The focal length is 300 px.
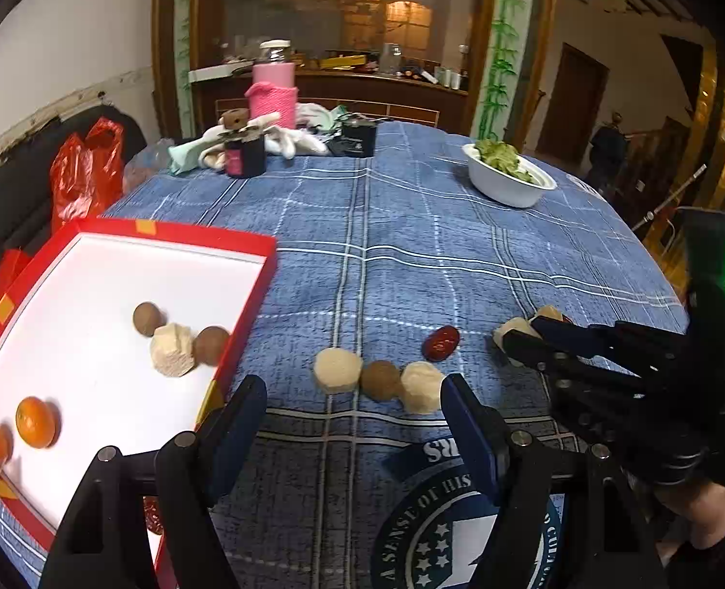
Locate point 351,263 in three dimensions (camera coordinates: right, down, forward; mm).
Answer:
(-9, -25, 247)

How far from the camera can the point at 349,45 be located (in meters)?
0.975

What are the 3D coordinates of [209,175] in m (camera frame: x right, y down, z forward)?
(-0.208, -0.163, 0.346)

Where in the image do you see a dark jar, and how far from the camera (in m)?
[244,154], 0.326 m

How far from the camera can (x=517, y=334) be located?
0.166m

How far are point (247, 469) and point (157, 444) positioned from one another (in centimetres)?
5.5

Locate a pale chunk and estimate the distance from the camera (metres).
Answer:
[335, 369], 0.165 metres

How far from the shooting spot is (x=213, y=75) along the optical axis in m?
0.905

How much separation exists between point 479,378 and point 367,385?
8.2cm

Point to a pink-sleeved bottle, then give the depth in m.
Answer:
(271,94), 0.378 m

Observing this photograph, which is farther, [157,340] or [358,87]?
[358,87]

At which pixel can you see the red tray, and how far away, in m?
(251, 311), 0.184 m

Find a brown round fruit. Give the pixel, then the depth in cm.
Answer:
(380, 379), 15.4 cm

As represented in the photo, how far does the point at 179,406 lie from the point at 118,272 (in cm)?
15.2

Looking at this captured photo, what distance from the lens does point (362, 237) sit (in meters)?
0.274

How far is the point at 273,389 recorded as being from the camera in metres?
0.165

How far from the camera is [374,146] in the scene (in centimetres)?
43.2

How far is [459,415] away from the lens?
0.091 metres

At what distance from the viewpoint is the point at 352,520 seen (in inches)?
4.51

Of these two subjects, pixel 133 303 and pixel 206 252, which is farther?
pixel 206 252

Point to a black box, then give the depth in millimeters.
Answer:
(357, 139), 409 millimeters

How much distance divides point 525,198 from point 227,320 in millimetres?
389
